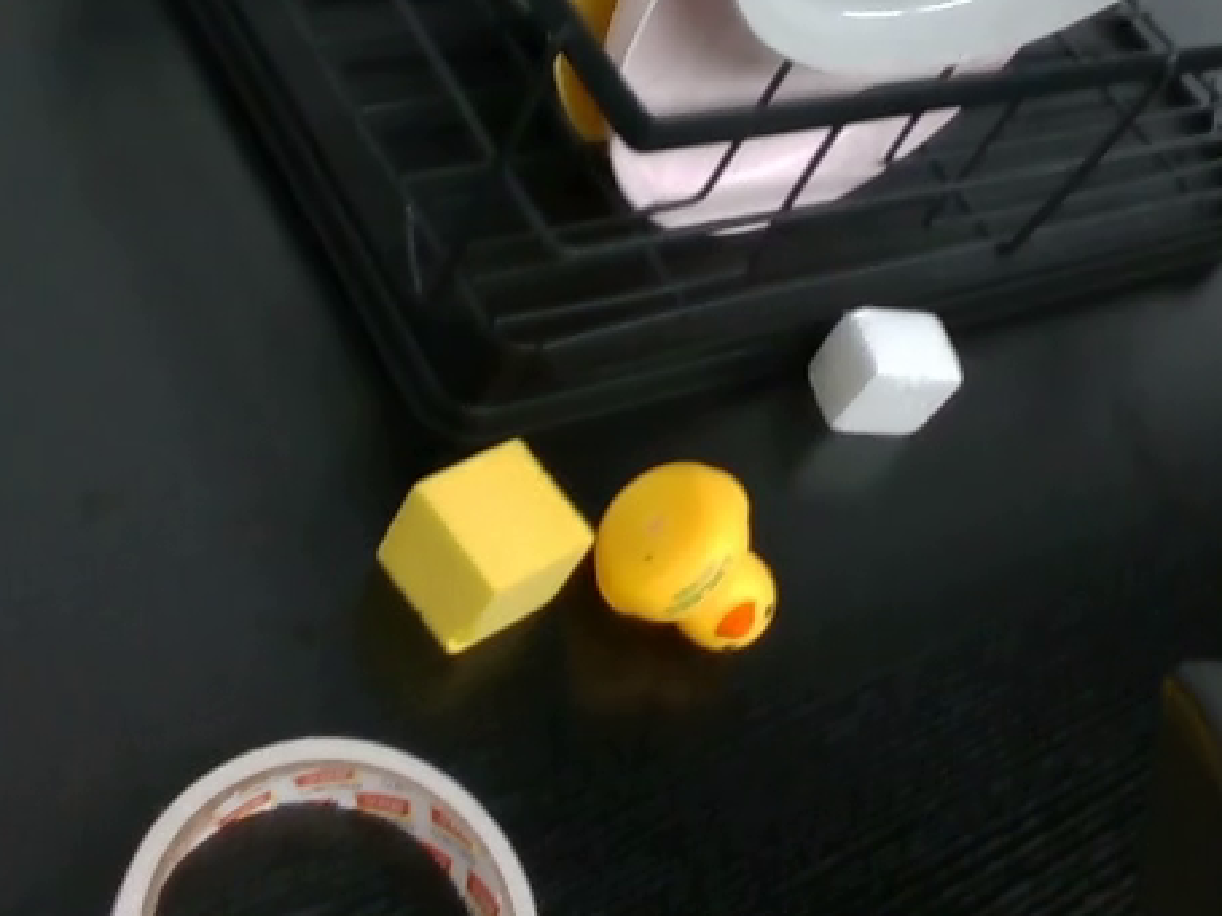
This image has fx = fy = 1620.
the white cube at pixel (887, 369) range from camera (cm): 51.9
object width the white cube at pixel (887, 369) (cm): 4.9
